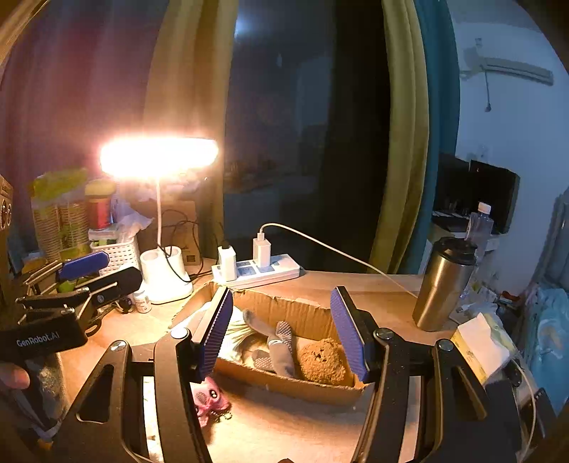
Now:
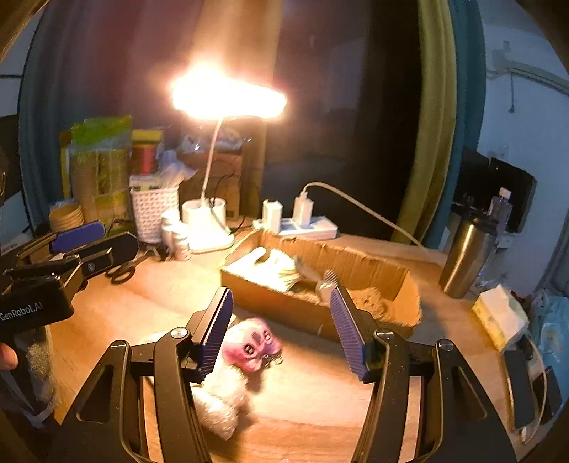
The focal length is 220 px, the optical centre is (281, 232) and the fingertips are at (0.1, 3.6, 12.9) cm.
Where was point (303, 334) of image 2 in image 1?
[254, 389]
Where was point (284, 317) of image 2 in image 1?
[231, 377]
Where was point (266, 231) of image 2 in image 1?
[216, 283]
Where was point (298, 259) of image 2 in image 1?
[247, 314]
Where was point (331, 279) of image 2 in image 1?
[283, 331]
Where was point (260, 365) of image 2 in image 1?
[206, 422]
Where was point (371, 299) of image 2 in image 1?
[323, 354]
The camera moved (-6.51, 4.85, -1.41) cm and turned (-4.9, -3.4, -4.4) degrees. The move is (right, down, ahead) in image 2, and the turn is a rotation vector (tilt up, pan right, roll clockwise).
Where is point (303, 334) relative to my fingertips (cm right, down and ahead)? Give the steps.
Same point in image 1: (254, 389)
Lens distortion: too large to triangulate
Depth ≈ 26.5 cm
Right of the camera ≈ 3.0 cm
Down from the camera ≈ 13.3 cm
From the fingertips = (right, down, depth) − fingertips = (3.0, 13.3, 26.5) − (0.1, 3.6, 12.9) = (2.9, 9.7, 13.6) cm
Would the fingertips close on that exact spot? no
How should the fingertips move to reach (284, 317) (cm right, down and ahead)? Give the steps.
Same point in image 1: (231, 377)
Lens distortion: too large to triangulate
Depth ≈ 26.4 cm
Right of the camera ≈ 0.4 cm
Down from the camera ≈ 10.7 cm
From the fingertips = (right, down, depth) − fingertips = (0.4, 10.7, 26.4) − (0.1, 3.6, 12.9) = (0.3, 7.1, 13.5) cm
Would the fingertips close on that exact spot? no
